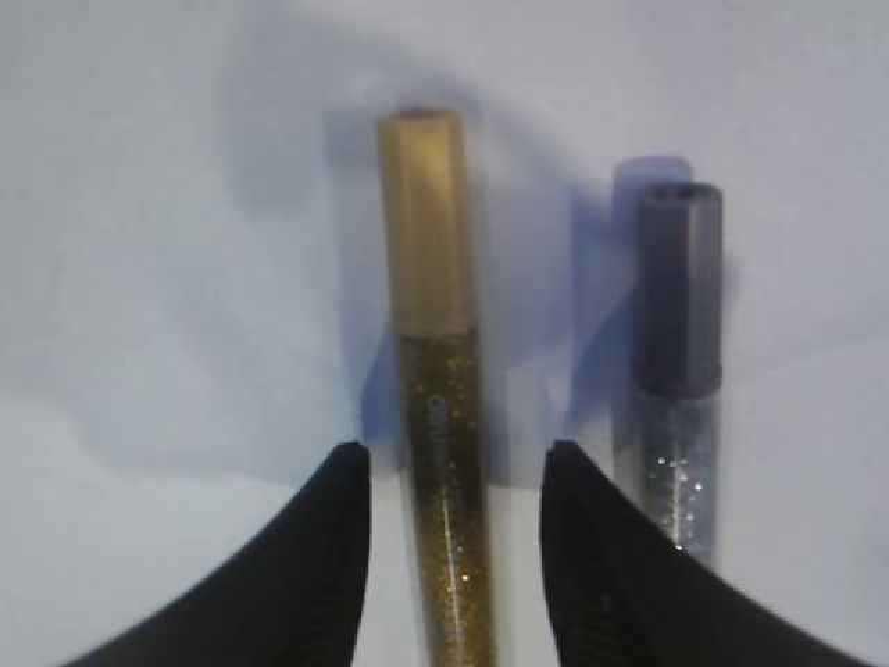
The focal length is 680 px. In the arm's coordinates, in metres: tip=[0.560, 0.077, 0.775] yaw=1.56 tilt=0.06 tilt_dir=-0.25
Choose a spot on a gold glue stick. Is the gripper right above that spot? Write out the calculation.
Gold glue stick: pixel (438, 416)
Where the gripper would land: (458, 490)
Offset right in the image ≈ -0.004 m
Offset up in the image ≈ 0.018 m
Image right, in the arm's axes = (cos(yaw), sin(yaw)) = (cos(1.56), sin(1.56)) = (0.011, 1.000)
Image up, in the arm's axes = (-sin(yaw), cos(yaw)) = (-1.000, 0.011)
Move = offset right × image right + offset up × image up = -0.004 × (0.011, 1.000) + 0.018 × (-1.000, 0.011) = (-0.018, -0.004) m
Target = tip + move = (0.560, 0.077) + (-0.018, -0.004) = (0.542, 0.073) m
Length of the move = √((-0.018)² + (-0.004)²) = 0.018 m
Lined up (within 0.02 m)? 0.018 < 0.02, so yes
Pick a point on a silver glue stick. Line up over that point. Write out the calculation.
Silver glue stick: pixel (678, 349)
Where the gripper would land: (458, 490)
Offset right in the image ≈ 0.034 m
Offset up in the image ≈ 0.028 m
Image right, in the arm's axes = (cos(yaw), sin(yaw)) = (cos(1.56), sin(1.56)) = (0.011, 1.000)
Image up, in the arm's axes = (-sin(yaw), cos(yaw)) = (-1.000, 0.011)
Move = offset right × image right + offset up × image up = 0.034 × (0.011, 1.000) + 0.028 × (-1.000, 0.011) = (-0.028, 0.034) m
Target = tip + move = (0.560, 0.077) + (-0.028, 0.034) = (0.532, 0.111) m
Length of the move = √((-0.028)² + 0.034²) = 0.044 m
Lined up already (within 0.02 m)? 0.044 ≥ 0.02, so no
